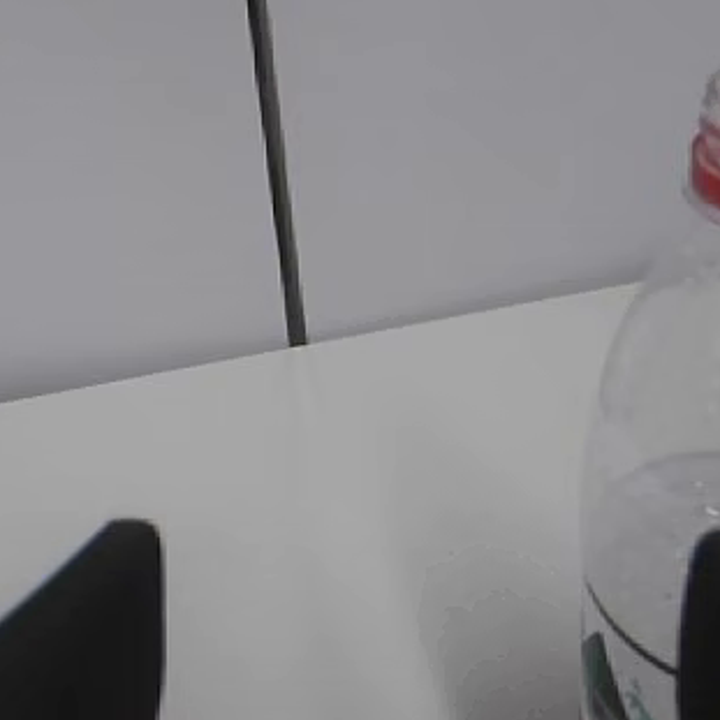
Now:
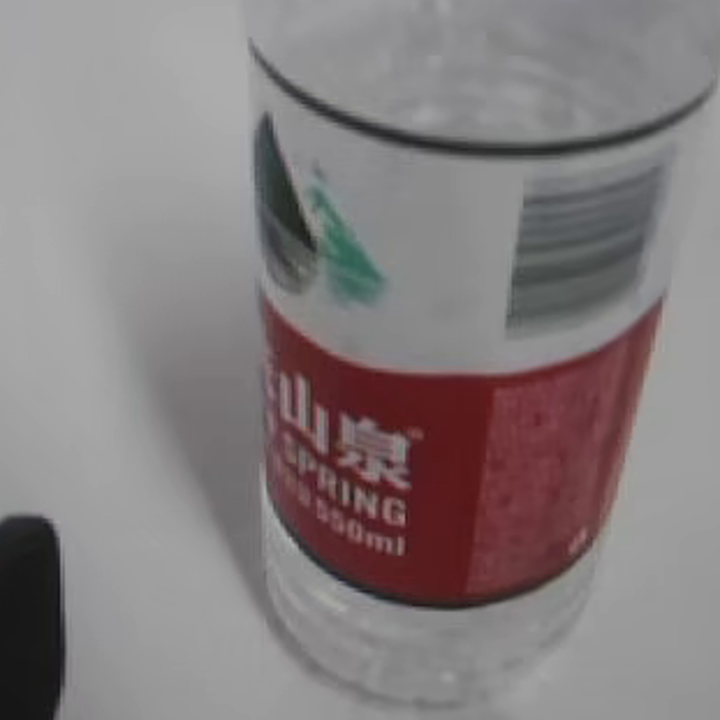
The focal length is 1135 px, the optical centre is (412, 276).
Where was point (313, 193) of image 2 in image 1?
[631, 696]
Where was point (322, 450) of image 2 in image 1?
out of view
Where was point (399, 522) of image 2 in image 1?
out of view
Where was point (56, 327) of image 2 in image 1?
[393, 676]
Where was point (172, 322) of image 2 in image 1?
[482, 678]
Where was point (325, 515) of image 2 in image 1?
out of view
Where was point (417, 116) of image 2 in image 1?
hidden
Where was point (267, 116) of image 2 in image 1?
[598, 634]
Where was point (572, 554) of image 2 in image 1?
out of view
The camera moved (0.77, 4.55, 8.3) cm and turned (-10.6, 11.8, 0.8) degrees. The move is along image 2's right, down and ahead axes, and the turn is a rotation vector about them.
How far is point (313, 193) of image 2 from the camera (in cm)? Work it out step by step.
Match in image 1: (631, 696)
Lens distortion: small
Corrected for the turn = (631, 696) rotated by (10.6, -11.8, -0.8) degrees = (393, 463)
Parallax in y = 463 − 193 = 270 px
Pixels from centre = 463 − 276 = 187 px
Depth = (focal length × move down − pixels from centre × move ahead) / parallax = (1135 × 4.55 − 187 × 8.3) / 270 = (5164.25 − 1552.1) / 270 = 3612.15 / 270 = 13.4 cm
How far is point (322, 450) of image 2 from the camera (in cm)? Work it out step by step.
Match in image 1: out of view, so can't triangulate
Depth ≈ 16.2 cm
